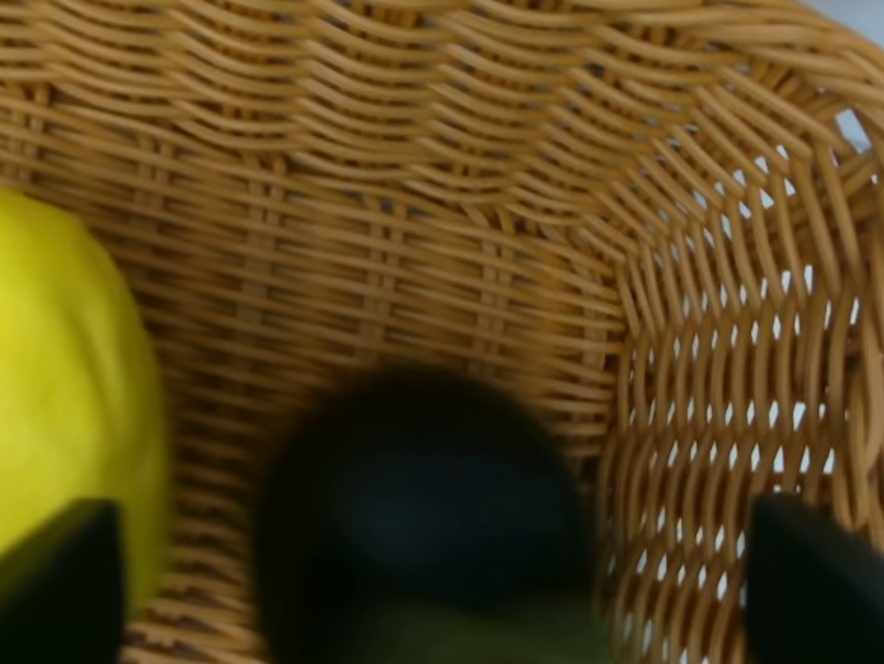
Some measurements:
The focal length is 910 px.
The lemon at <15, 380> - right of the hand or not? Nope.
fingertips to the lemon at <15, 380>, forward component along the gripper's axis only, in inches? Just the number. 0.5
